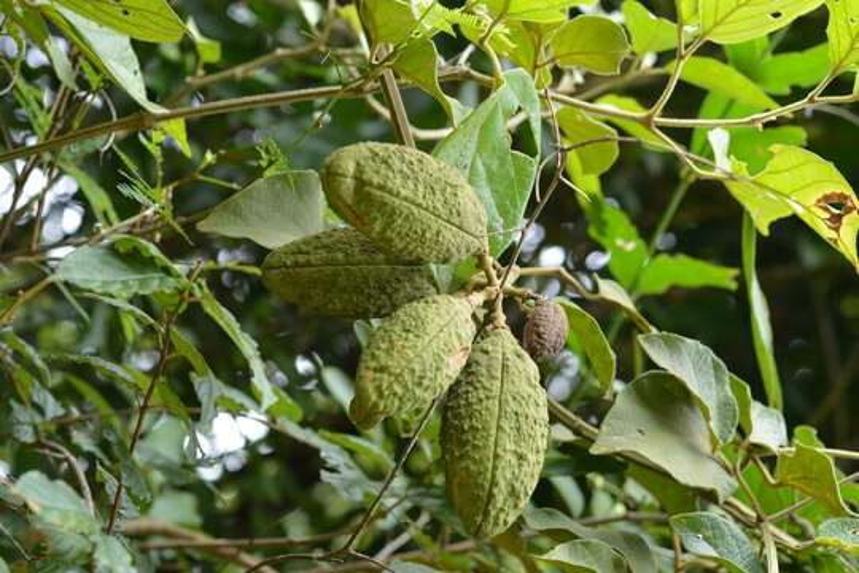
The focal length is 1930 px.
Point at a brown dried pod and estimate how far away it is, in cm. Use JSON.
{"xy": [546, 330], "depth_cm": 69.1}
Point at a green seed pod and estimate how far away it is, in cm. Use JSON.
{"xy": [493, 435], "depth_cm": 62.9}
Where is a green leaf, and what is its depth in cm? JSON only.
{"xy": [759, 317], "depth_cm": 91.1}
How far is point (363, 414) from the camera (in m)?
0.620
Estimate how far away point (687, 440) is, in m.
0.780
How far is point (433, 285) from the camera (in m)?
0.676
